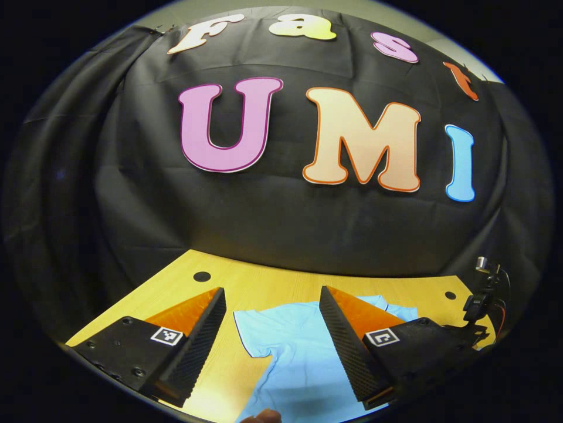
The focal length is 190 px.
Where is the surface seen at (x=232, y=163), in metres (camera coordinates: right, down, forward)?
(-0.130, -0.147, 0.474)

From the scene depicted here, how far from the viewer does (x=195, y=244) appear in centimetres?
60.1

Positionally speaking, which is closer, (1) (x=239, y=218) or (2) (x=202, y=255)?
(1) (x=239, y=218)

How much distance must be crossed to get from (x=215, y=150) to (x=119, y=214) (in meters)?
0.49

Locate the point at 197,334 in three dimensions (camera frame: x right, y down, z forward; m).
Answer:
(-0.045, 0.075, 0.072)

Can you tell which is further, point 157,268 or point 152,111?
point 157,268

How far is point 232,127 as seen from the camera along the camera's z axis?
1.480ft

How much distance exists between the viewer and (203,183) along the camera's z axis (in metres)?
0.51

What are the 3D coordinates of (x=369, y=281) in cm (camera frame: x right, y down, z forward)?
(28.4, 25.1, 51.5)

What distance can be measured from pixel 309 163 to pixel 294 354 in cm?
49.2

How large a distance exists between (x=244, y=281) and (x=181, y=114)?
0.61 m

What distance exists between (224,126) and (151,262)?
631 mm

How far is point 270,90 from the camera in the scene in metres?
0.39

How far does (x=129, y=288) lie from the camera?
1.938 feet

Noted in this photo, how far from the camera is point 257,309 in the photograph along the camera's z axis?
39.4cm

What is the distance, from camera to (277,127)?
43.9 cm

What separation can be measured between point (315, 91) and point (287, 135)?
0.557ft

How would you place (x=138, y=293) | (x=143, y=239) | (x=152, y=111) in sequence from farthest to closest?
(x=143, y=239), (x=152, y=111), (x=138, y=293)

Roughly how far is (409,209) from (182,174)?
68.2 centimetres

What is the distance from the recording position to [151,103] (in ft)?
1.44

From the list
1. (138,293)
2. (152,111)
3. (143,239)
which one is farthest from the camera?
(143,239)

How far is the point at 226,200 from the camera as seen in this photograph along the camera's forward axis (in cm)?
51.8

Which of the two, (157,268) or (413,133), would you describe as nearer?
(413,133)
